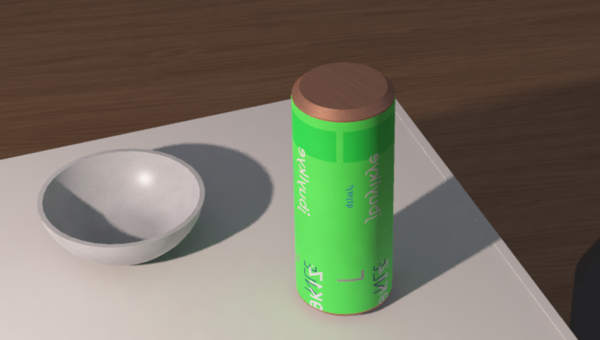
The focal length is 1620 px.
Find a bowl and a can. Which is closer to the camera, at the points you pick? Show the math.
Bowl: at (122, 205), depth: about 96.0 cm
Can: at (343, 187), depth: about 82.7 cm
Comparison: 82.7 < 96.0
Closer: can
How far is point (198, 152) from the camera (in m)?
1.013
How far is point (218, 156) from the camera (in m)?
1.009
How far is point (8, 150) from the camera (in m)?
1.593
